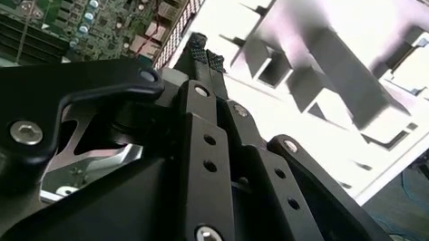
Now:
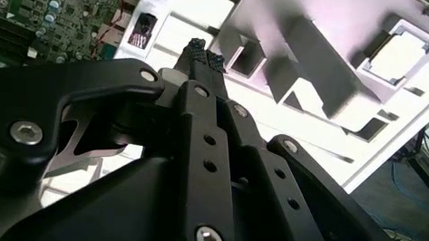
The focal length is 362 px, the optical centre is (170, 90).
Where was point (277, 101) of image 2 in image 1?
[301, 111]
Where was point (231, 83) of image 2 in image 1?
[256, 93]
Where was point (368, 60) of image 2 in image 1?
[390, 71]
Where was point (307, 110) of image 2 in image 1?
[330, 119]
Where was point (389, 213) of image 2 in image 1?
[398, 219]
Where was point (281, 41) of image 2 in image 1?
[305, 52]
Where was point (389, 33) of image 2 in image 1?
[412, 45]
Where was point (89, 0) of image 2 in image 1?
[122, 12]
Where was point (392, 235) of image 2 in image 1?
out of view
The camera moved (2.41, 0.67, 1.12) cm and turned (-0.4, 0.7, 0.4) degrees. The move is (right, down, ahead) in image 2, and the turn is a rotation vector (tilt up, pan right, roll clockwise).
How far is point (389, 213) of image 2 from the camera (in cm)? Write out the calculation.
Match in image 1: (398, 219)
Lens distortion: small
Without the rotation = (398, 219) rotated by (0.4, -0.7, -0.4) degrees = (392, 214)
Disparity in x = 392 − 389 = 3 px, too small to triangulate
Depth by eye ≈ 180.7 cm
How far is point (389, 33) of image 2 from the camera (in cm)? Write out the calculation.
Match in image 1: (412, 45)
Lens distortion: small
Without the rotation = (412, 45) rotated by (0.4, -0.7, -0.4) degrees = (406, 41)
Disparity in x = 406 − 389 = 17 px
Pixels from centre = 406 − 170 = 236 px
Depth = (focal length × move right − pixels from centre × move ahead) ÷ disparity = (362 × 2.41 − 236 × 1.12) ÷ 17 = (872.42 − 264.32) ÷ 17 = 608.1 ÷ 17 = 35.8 cm
